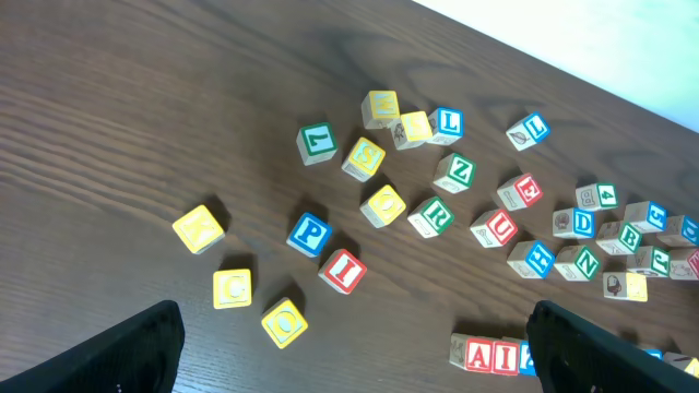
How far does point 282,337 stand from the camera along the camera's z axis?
29.5 centimetres

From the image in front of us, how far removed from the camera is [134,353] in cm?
7.9

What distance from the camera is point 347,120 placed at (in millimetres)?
384

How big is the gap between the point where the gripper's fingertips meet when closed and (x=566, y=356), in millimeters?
51

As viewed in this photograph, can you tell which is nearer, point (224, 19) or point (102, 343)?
point (102, 343)

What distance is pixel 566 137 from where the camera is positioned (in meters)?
0.465

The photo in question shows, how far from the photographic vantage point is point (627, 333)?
1.400ft

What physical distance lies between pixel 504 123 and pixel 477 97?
46mm

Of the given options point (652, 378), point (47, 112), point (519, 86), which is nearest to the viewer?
point (652, 378)

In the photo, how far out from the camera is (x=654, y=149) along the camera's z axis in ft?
1.663

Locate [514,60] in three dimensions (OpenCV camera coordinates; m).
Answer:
(0.216, -0.181, 0.467)

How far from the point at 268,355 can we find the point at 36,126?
284 mm

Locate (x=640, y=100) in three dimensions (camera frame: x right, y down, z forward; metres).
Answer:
(0.417, -0.139, 0.508)

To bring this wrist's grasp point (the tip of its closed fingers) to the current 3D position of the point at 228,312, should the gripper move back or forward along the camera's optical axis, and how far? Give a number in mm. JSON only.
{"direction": "forward", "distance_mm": 219}

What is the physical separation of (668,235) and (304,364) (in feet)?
1.590

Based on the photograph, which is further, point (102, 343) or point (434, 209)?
point (434, 209)

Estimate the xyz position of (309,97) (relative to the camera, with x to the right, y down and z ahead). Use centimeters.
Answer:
(-4.5, -10.6, 37.7)

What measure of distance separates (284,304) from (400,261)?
0.422 ft

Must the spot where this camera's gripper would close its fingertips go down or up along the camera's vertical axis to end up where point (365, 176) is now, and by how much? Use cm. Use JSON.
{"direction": "up", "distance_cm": 5.4}

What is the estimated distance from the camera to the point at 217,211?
12.96 inches

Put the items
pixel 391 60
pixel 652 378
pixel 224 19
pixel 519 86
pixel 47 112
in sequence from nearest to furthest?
1. pixel 652 378
2. pixel 47 112
3. pixel 224 19
4. pixel 391 60
5. pixel 519 86

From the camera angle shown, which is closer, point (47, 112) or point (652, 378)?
point (652, 378)

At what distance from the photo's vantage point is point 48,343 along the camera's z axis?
0.275 m

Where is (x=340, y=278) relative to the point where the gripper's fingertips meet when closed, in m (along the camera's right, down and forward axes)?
(-0.010, 0.039, 0.222)

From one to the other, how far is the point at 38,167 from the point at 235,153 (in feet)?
0.526

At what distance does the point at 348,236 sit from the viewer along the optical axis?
1.176ft

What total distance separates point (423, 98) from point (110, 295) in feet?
1.204
